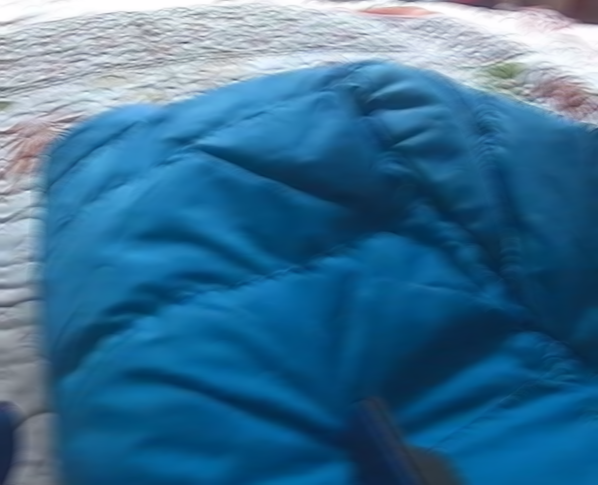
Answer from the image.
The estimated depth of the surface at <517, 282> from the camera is 15 centimeters.
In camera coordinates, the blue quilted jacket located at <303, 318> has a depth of 13 centimeters.
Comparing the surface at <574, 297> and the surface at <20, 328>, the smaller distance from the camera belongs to the surface at <574, 297>.
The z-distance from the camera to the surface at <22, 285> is 23 centimeters.
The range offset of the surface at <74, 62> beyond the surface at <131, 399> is 30 centimeters.
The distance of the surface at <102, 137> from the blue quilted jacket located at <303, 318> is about 12 centimeters.
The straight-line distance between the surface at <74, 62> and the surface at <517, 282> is 42 centimeters.
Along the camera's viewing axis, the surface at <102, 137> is 19 centimeters out.
